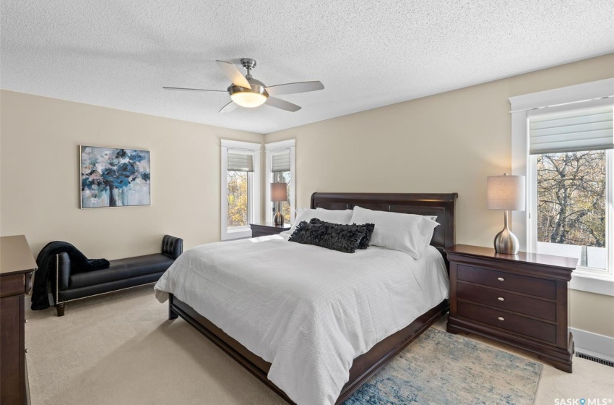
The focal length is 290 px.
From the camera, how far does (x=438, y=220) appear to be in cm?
337

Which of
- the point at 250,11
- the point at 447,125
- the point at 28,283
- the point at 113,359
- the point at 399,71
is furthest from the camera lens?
the point at 447,125

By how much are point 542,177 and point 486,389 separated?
2.11 meters

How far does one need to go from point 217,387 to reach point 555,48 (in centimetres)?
381

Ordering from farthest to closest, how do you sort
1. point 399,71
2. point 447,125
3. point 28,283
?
point 447,125 > point 399,71 > point 28,283

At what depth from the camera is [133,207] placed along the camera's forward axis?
4277mm

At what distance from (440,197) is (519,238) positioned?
849mm

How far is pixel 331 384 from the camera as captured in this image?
159 centimetres

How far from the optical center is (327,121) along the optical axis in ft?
15.6

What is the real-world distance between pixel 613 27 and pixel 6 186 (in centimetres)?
596

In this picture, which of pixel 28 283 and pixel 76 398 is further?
pixel 76 398

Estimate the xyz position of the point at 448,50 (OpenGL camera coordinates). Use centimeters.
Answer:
(120, 129, -243)

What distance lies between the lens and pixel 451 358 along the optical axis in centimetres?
242

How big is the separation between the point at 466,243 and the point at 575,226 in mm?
944

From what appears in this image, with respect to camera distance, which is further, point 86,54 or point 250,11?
point 86,54

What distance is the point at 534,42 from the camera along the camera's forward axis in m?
2.29

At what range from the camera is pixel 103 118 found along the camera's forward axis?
3973 mm

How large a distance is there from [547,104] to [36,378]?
4929 millimetres

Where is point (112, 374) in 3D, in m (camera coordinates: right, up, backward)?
(-1.51, -1.34, -2.22)

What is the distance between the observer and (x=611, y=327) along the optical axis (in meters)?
2.49

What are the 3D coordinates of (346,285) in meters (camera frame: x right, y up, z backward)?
(0.28, -0.58, -2.01)

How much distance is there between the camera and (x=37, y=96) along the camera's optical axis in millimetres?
3482

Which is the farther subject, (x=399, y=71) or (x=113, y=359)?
(x=399, y=71)
